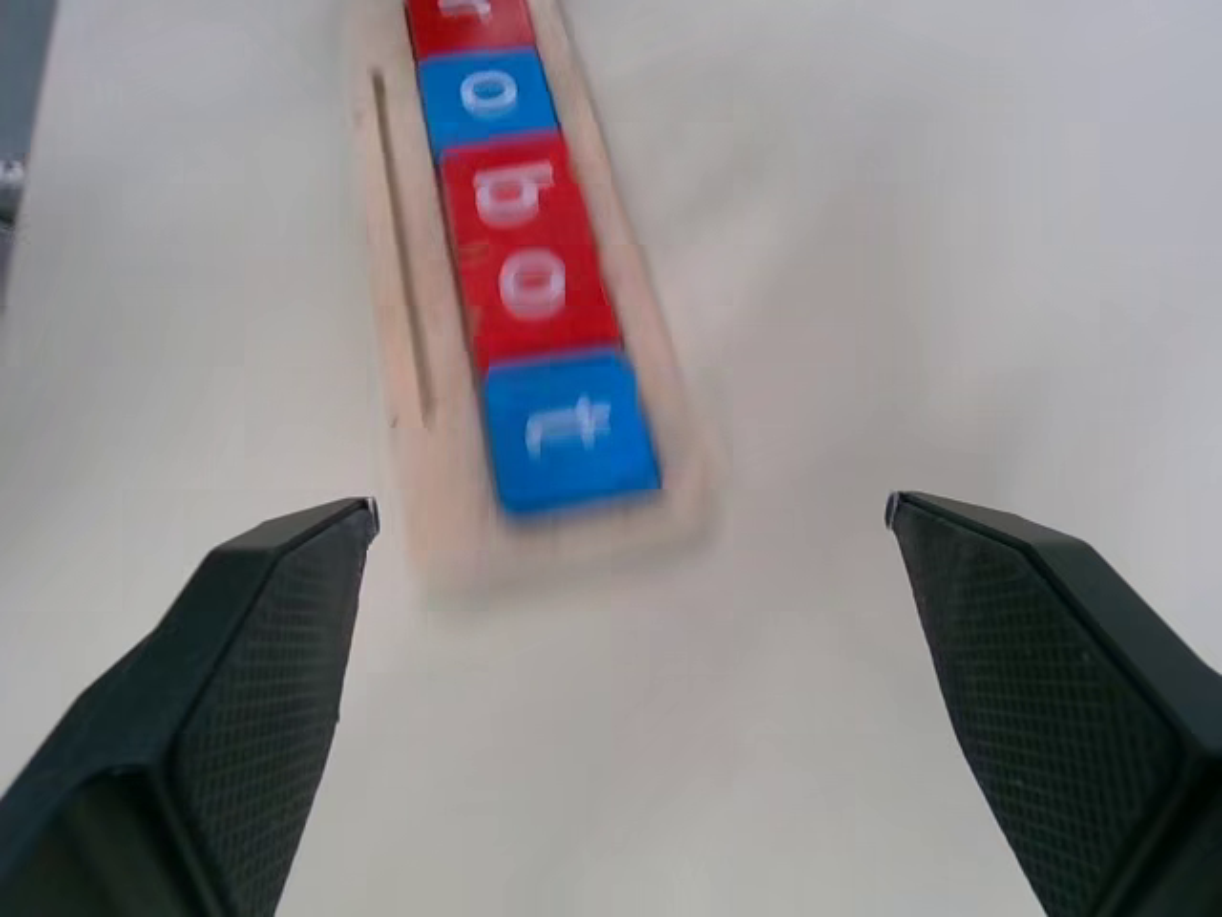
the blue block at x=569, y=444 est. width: 3.1 cm
